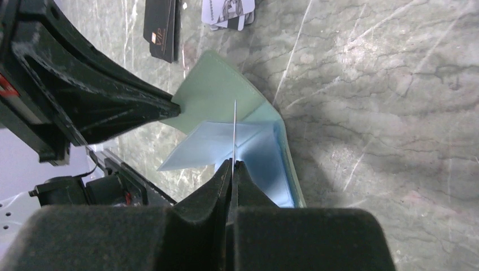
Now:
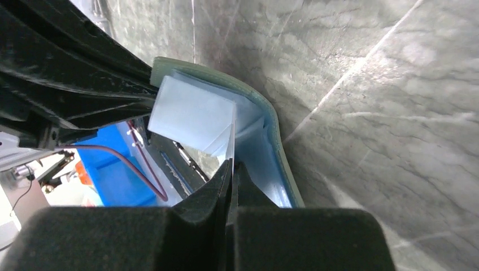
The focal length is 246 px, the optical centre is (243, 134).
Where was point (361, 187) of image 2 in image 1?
[310, 153]
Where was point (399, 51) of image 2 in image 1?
[299, 60]
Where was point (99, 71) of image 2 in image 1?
moved
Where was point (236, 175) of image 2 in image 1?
on the gripper
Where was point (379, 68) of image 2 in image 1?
[294, 72]
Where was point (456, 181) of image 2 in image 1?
[350, 117]
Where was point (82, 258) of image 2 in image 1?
on the gripper
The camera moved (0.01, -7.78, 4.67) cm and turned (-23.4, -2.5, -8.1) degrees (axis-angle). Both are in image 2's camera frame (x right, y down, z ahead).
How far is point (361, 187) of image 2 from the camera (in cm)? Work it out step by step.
Same point in image 1: (310, 153)
Lens distortion: small
Without the rotation = (310, 153) rotated by (23.4, 2.5, 8.1) degrees = (329, 60)
Disparity in y = 60 − 187 = -127 px
Pixels from centre = 60 − 134 = -74 px
Depth = (focal length × move down − pixels from centre × move ahead) ÷ disparity = (246 × (-7.78) − (-74) × 4.67) ÷ (-127) = (-1913.88 − (-345.58)) ÷ (-127) = -1568.3 ÷ (-127) = 12.3 cm
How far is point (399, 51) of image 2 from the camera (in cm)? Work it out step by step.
Same point in image 1: (299, 60)
Lens distortion: small
Without the rotation = (299, 60) rotated by (23.4, 2.5, 8.1) degrees = (347, -62)
Disparity in y = -62 − 51 = -113 px
Pixels from centre = -62 − 134 = -196 px
Depth = (focal length × move down − pixels from centre × move ahead) ÷ disparity = (246 × (-7.78) − (-196) × 4.67) ÷ (-113) = (-1913.88 − (-915.32)) ÷ (-113) = -998.56 ÷ (-113) = 8.8 cm
